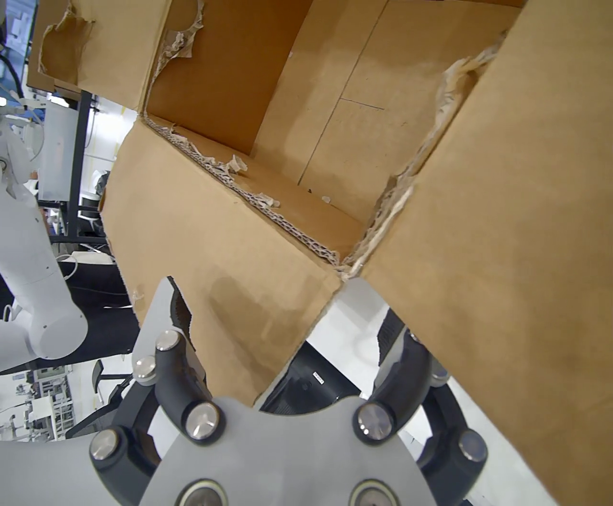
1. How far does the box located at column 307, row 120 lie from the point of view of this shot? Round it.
30 cm.
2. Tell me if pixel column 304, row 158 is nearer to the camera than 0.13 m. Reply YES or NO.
NO.
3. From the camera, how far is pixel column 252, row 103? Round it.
32 cm.
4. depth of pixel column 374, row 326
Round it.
27 cm.
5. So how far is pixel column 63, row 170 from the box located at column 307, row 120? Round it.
70 cm.
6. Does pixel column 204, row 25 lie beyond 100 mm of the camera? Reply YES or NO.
YES.
